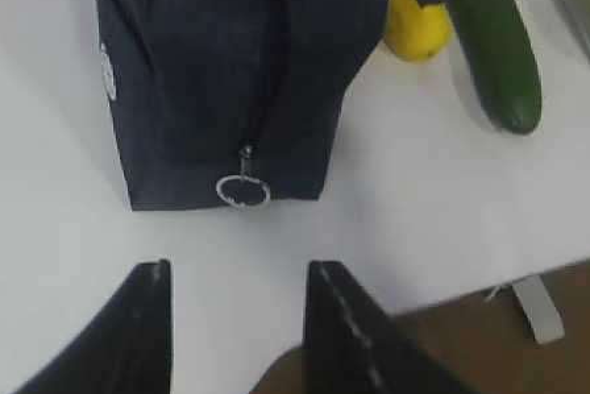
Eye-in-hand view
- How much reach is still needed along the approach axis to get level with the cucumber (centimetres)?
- Ignoring sideways offset, the cucumber is ahead of the fingertips along the gripper's axis by 38.6 cm.
